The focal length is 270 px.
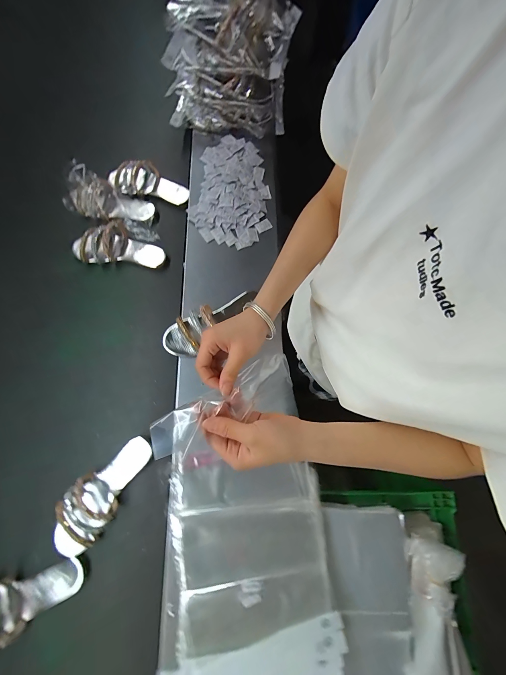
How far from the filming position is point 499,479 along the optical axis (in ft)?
0.727

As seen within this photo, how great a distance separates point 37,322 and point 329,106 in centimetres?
73.5

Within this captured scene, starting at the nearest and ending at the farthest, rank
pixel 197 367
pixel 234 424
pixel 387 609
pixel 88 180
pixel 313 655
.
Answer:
pixel 234 424
pixel 197 367
pixel 313 655
pixel 387 609
pixel 88 180

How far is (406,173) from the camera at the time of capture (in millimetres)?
206

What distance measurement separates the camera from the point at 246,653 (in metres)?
0.455

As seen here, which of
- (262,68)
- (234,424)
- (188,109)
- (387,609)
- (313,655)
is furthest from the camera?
(188,109)

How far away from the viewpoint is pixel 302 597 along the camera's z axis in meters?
0.472

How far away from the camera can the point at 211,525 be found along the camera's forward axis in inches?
19.94

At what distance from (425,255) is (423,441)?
7.93 inches

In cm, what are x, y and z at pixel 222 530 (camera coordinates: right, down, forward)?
(-5.7, 36.4, 50.4)

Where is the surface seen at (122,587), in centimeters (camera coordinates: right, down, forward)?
(-24.7, 47.3, 50.6)

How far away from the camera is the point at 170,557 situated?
1.615 ft

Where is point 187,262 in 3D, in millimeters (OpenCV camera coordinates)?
(-165, -190, 675)

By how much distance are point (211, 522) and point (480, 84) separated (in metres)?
0.648

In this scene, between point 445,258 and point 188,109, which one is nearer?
point 445,258

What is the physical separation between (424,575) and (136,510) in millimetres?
584

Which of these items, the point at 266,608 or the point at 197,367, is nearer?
the point at 197,367

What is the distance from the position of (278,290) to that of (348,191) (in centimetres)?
13.3

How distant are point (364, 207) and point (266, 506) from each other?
0.542 m

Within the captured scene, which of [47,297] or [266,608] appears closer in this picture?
[266,608]

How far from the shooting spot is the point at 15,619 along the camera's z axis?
494 millimetres

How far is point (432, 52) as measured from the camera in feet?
0.562

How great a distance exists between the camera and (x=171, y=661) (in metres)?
0.452
